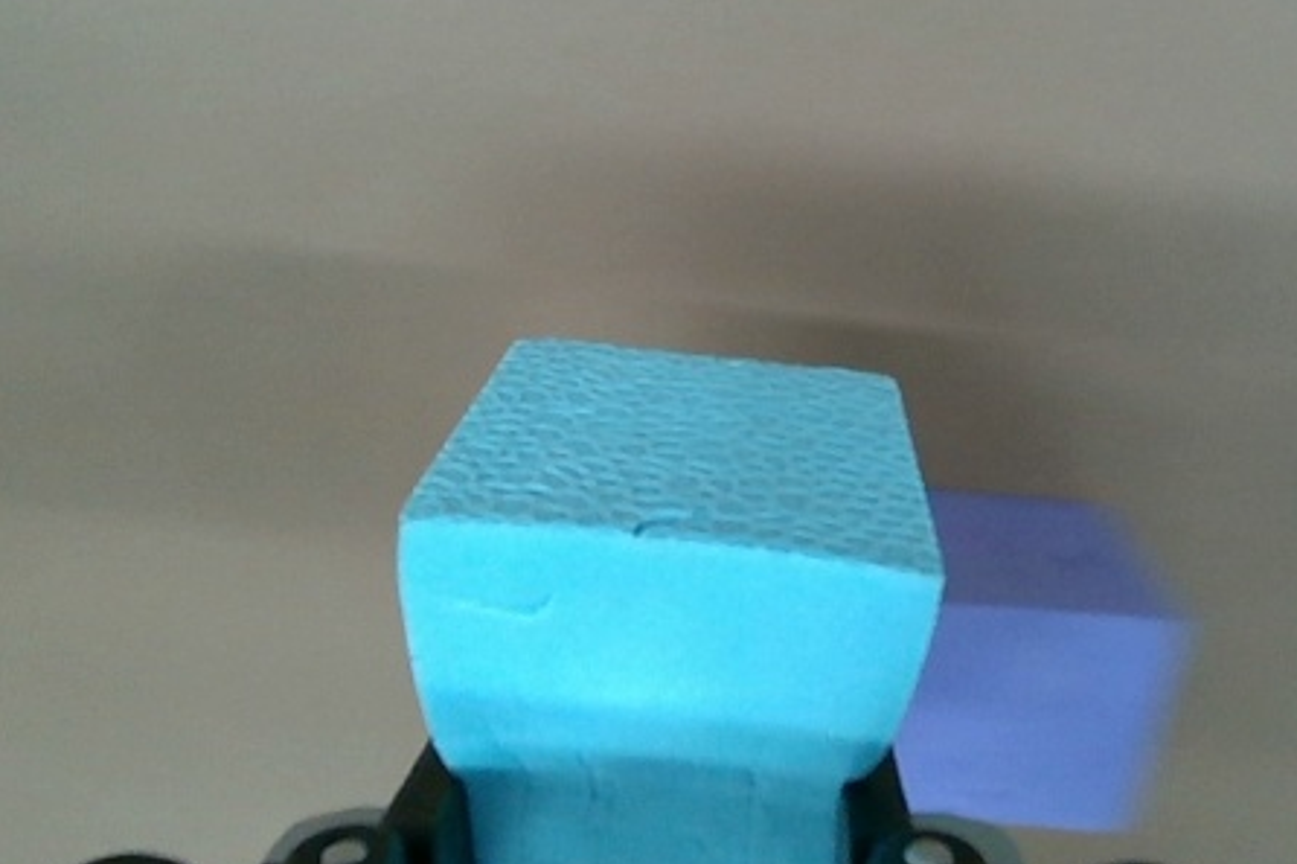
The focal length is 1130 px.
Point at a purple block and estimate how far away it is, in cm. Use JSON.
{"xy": [1059, 653], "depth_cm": 25.3}
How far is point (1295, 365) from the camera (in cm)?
29.7
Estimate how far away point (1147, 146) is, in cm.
27.7
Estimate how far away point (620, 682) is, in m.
0.127
